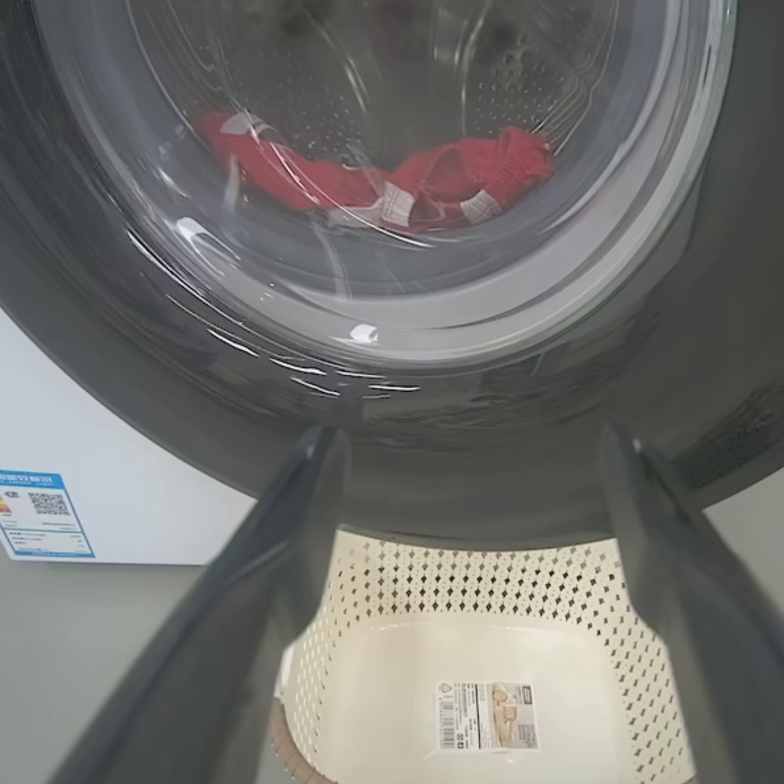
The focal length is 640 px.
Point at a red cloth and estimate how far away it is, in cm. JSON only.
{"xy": [458, 183], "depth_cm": 44.7}
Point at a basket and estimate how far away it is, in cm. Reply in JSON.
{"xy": [476, 709], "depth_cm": 54.4}
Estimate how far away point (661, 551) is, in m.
0.079
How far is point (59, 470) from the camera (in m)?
0.499
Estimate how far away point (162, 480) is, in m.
0.514
